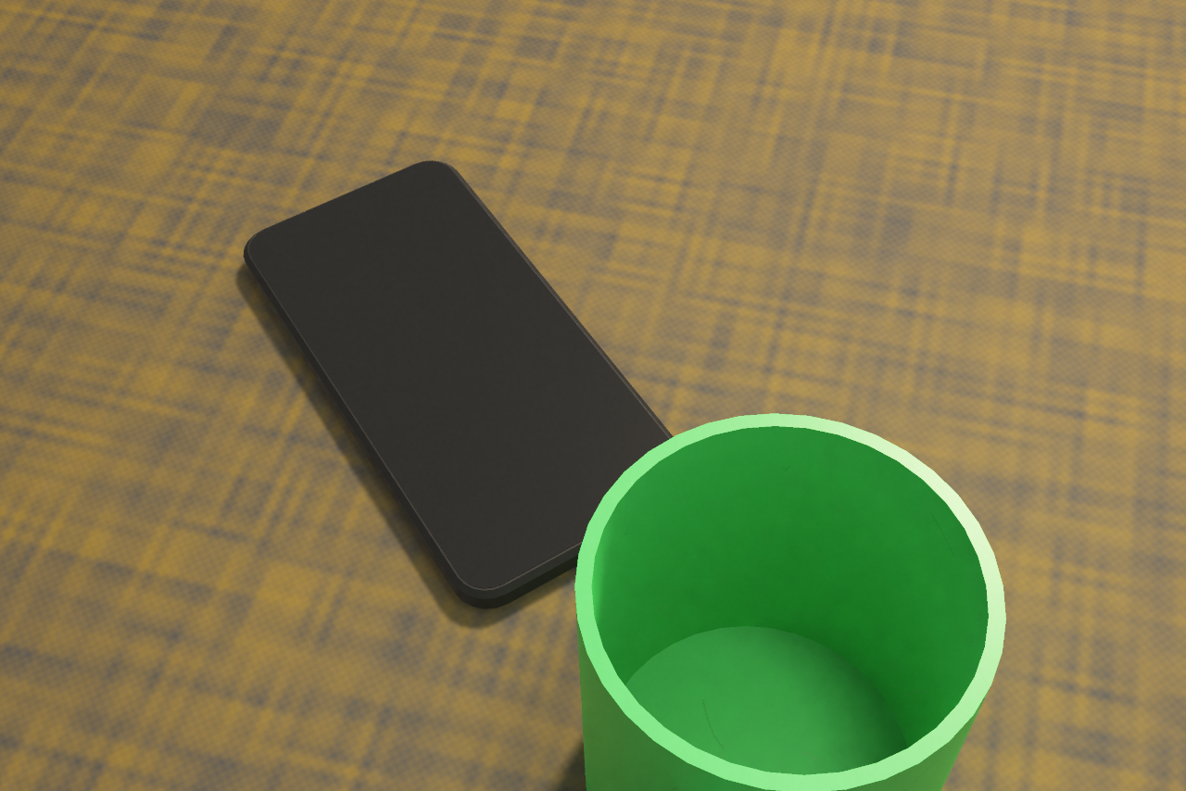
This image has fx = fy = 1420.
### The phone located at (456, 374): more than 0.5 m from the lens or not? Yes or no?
no

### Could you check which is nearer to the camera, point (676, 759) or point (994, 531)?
point (676, 759)

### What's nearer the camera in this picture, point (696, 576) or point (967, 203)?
point (696, 576)

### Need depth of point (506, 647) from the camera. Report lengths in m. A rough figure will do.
0.34 m

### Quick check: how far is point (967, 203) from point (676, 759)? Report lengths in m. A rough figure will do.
0.25 m

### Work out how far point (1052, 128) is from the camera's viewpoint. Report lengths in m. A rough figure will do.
0.45 m

